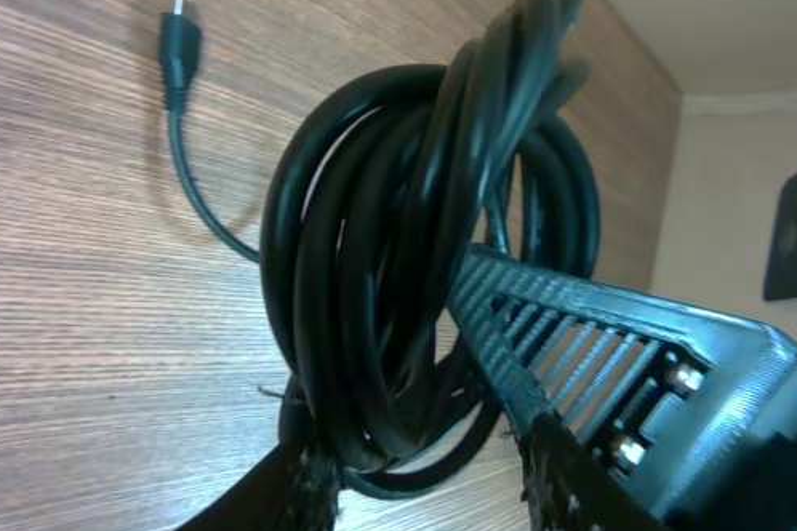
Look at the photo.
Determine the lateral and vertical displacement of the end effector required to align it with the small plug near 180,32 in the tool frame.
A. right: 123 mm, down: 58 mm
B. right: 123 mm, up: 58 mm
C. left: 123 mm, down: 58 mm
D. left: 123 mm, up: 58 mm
D.
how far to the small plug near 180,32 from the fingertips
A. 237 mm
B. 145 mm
A.
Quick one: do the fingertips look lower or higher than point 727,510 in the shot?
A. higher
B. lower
A.
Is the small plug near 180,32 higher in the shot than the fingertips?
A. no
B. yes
B.
